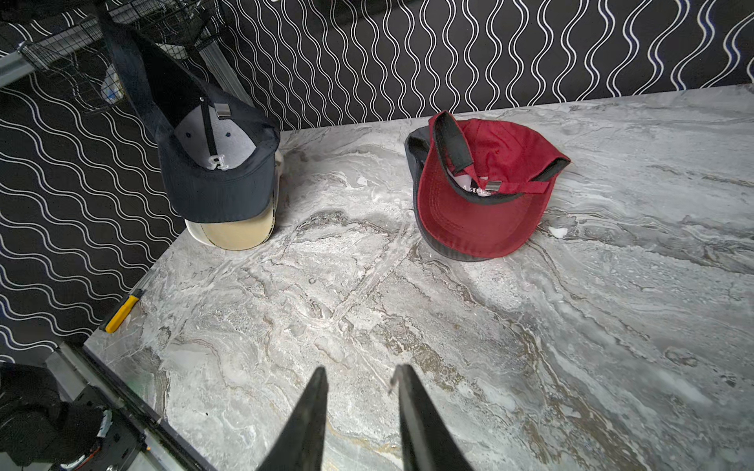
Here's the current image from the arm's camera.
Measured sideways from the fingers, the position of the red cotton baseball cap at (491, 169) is 20 cm right.
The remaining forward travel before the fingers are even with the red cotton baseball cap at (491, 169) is 37 cm.
